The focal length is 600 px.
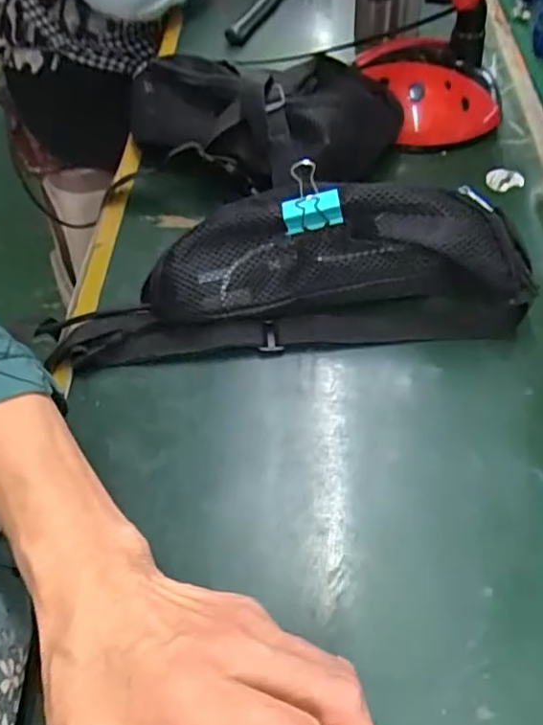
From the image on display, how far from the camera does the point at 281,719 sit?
0.677 ft

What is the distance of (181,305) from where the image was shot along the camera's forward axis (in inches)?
17.69

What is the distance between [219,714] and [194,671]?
17mm

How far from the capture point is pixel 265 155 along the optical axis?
53.7 centimetres

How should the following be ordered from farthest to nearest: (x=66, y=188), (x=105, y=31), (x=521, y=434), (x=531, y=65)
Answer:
(x=66, y=188) → (x=105, y=31) → (x=531, y=65) → (x=521, y=434)

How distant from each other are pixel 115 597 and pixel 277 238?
10.80 inches

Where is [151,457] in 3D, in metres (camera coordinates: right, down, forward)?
(-0.080, 0.064, 0.403)

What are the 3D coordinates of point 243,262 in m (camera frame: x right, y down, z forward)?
(-0.020, -0.072, 0.439)

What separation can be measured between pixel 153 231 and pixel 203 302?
145mm

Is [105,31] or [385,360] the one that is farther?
[105,31]

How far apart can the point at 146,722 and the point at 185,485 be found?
0.182 m

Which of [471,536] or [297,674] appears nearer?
[297,674]

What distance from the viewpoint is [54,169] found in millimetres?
1026

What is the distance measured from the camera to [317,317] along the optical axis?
45.0 centimetres

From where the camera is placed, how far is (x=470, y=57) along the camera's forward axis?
1.930 ft

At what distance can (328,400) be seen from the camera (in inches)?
16.50

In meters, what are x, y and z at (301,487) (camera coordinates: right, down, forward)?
(0.019, 0.080, 0.379)

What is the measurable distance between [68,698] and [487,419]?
29.9 centimetres

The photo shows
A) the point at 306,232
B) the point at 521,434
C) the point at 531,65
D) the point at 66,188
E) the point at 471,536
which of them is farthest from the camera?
the point at 66,188

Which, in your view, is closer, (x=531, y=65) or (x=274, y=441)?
(x=274, y=441)

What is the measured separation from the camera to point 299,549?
0.357m

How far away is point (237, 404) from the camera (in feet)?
1.385

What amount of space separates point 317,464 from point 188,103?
38.4 cm
